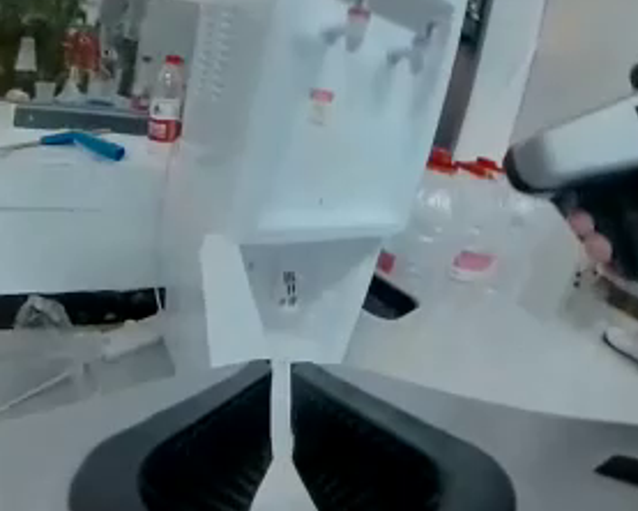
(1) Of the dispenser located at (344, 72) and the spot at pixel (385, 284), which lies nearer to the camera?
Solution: the dispenser located at (344, 72)
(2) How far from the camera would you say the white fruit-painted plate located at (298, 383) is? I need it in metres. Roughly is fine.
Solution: white fruit-painted plate not visible
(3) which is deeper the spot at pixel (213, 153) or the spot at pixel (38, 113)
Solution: the spot at pixel (38, 113)
